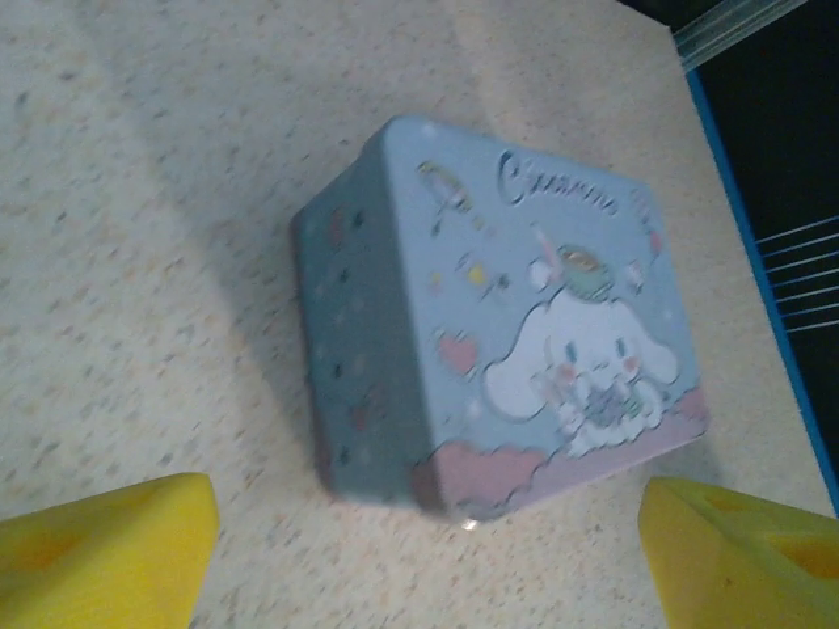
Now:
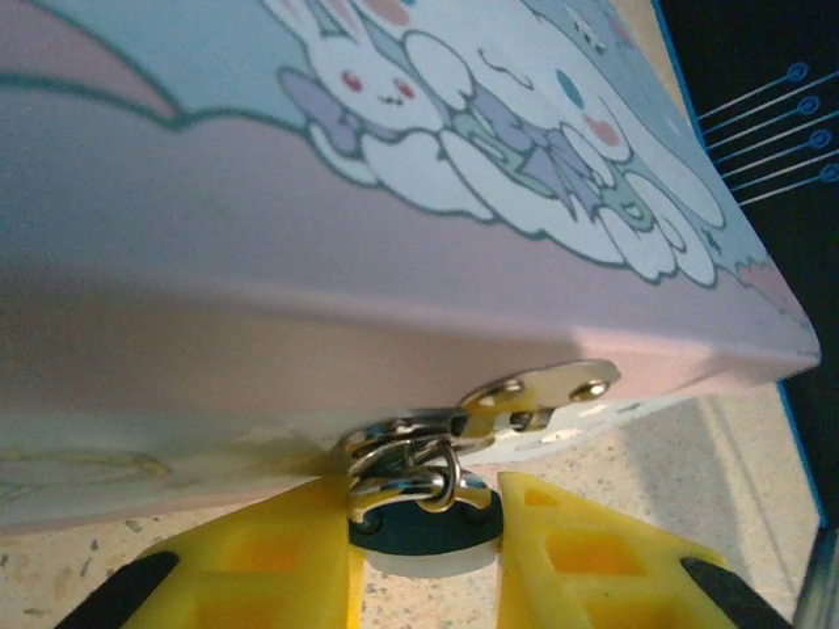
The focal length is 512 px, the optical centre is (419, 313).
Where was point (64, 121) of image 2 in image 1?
out of view
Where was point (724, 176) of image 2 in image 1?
[783, 299]
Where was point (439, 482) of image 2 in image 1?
out of view
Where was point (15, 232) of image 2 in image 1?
out of view
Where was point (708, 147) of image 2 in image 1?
[767, 269]
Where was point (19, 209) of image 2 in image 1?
out of view
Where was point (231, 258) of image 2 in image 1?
out of view
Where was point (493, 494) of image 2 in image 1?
on the gripper
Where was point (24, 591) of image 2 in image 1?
out of view
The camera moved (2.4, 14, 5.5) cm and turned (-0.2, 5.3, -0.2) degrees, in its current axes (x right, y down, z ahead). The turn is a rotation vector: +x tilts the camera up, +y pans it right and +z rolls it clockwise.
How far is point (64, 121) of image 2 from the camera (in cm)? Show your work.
Same point in image 1: out of view, so can't triangulate
Depth by eye ≈ 3.1 cm
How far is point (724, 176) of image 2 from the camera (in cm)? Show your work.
Same point in image 1: (783, 299)
Lens distortion: small
With the camera's turn undone = (783, 299) rotated by (0.2, -5.3, 0.2) degrees = (716, 299)
Parallax in y = 299 - 176 = 123 px
Pixels from centre = 299 - 313 = -14 px
Depth = (focal length · move down - pixels from centre · move ahead) / parallax = (512 · 14 - (-14) · 5.5) / 123 = (7168 - (-77)) / 123 = 7245 / 123 = 58.9 cm
